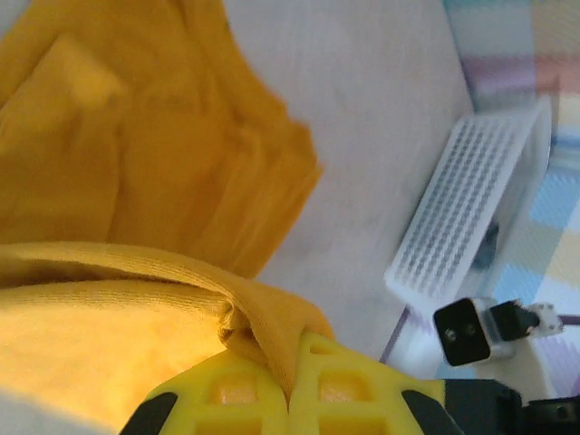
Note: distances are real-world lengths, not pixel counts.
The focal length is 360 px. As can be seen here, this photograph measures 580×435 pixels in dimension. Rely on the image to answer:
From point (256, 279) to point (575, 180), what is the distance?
24.15 inches

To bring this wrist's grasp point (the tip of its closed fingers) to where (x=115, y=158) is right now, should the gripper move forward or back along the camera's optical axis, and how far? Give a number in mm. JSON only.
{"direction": "forward", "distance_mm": 111}

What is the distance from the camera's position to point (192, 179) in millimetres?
244

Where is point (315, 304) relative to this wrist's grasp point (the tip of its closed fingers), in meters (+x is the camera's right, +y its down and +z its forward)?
(0.035, 0.064, 0.322)

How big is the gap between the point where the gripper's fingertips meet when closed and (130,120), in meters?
0.169

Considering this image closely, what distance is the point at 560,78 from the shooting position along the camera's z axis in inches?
18.17

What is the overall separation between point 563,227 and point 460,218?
0.956 ft

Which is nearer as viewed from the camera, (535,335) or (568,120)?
(535,335)

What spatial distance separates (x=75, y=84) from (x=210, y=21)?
0.090m

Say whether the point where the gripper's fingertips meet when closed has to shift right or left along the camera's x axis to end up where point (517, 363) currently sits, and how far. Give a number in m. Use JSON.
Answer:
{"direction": "right", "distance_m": 0.144}

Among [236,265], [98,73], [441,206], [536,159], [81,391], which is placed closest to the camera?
[98,73]

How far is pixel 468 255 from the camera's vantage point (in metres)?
0.427

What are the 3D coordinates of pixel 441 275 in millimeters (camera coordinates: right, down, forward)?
(197, 71, 444)

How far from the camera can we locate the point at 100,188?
20.1 cm

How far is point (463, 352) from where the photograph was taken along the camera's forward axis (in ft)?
0.780

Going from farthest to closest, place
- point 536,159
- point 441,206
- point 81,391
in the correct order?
1. point 536,159
2. point 441,206
3. point 81,391

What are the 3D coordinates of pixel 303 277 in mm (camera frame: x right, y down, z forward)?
(20, 63, 380)

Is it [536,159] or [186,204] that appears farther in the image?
[536,159]

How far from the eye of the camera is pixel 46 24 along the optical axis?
0.164 meters

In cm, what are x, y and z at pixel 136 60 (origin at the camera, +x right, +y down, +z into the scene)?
(-8.2, -8.7, 19.5)

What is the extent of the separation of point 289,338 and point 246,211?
213 millimetres

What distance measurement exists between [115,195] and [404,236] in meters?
0.426

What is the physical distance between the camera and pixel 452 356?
0.803 ft

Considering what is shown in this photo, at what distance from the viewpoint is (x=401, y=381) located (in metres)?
0.066

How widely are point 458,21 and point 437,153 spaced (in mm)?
172

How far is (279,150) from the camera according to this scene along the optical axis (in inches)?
11.53

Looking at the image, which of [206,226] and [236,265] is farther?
[236,265]
